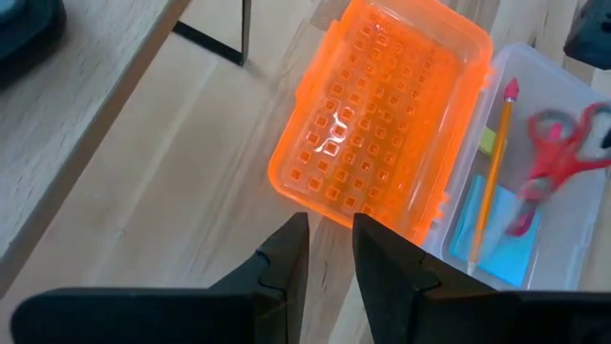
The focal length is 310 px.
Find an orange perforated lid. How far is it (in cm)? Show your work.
Pixel: (364, 158)
Opposite edges: (302, 79), (461, 140)
Size in pixels = sqrt((461 - 302)^2 + (140 - 79)^2) = 170 px
Physical size ≈ 14.3 cm
Depth = focal length * physical size / size in pixels = 310 * 14.3 / 170 = 26.1 cm
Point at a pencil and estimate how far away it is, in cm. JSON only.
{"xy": [512, 90], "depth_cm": 30.0}
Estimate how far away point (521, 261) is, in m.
0.276
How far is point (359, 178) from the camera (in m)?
0.268
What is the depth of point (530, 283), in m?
0.279
